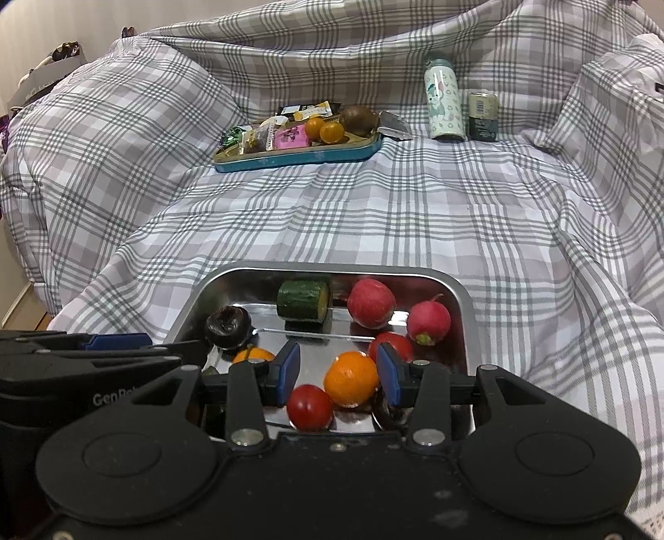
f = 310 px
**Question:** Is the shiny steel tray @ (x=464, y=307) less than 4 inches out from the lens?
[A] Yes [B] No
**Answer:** B

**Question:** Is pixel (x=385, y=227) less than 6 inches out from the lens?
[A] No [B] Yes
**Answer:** A

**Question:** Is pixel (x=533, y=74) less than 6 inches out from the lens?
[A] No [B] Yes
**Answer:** A

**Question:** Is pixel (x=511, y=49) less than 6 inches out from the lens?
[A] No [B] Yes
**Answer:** A

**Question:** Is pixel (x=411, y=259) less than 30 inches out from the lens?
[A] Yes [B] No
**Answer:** A

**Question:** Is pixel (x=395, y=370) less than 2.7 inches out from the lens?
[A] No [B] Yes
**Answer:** A

